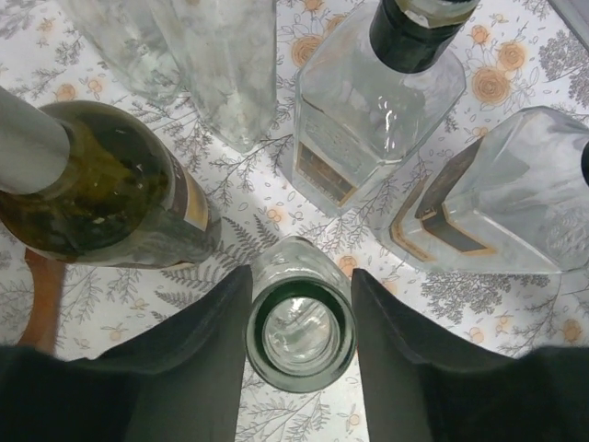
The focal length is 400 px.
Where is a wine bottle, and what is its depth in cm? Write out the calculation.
Position in the image: (99, 202)
Edge pixels: (25, 243), (81, 102)
Size in pixels = sqrt((81 - 25)**2 + (243 - 102)**2) = 152 px
True size ~ 6.2 cm
Depth = focal length * true size / size in pixels = 400 * 6.2 / 152 = 16.3 cm
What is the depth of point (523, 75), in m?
0.40
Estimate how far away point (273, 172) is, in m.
0.37
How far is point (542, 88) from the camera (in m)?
0.40
